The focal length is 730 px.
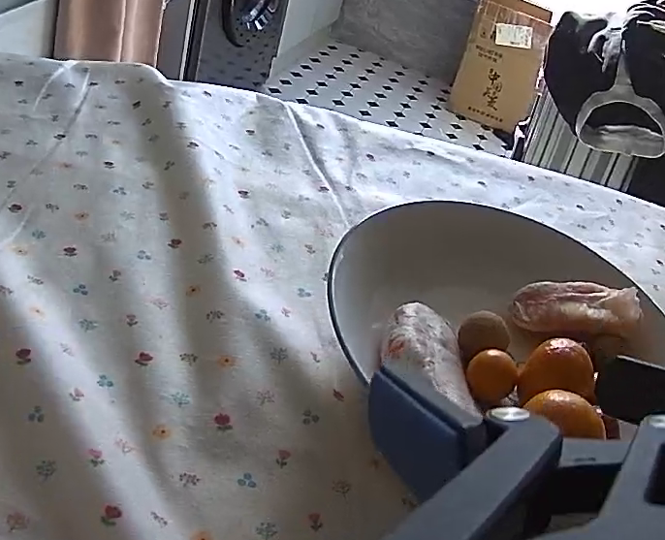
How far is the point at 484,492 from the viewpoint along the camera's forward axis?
0.08 m

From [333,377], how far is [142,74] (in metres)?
0.30

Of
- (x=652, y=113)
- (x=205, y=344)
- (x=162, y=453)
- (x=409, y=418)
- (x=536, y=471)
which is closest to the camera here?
(x=536, y=471)

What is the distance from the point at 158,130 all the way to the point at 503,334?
25.2cm

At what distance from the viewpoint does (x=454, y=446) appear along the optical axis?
11.4cm

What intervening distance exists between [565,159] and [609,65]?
0.21 metres

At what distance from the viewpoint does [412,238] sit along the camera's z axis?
0.38 meters

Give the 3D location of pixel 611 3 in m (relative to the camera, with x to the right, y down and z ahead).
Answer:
(1.143, -0.989, 2.555)

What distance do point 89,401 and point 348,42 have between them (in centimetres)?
275.3

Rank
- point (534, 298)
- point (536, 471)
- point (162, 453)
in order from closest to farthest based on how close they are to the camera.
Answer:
1. point (536, 471)
2. point (162, 453)
3. point (534, 298)

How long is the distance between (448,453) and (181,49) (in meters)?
1.68

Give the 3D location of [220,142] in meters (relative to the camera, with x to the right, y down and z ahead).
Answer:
(-0.072, -0.083, 0.462)

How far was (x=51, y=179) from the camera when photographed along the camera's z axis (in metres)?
0.38

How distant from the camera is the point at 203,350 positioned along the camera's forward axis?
0.32 m

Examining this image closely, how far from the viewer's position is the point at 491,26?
7.734ft

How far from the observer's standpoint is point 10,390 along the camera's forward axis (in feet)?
0.85

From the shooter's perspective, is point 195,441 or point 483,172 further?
point 483,172

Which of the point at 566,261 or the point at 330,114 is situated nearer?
the point at 566,261

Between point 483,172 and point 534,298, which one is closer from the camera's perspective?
point 534,298

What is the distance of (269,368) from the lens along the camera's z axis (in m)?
0.32

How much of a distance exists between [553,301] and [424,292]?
7.3 centimetres

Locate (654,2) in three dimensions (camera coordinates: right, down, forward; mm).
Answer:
(649, -484, 1230)

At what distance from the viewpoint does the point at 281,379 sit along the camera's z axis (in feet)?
1.03
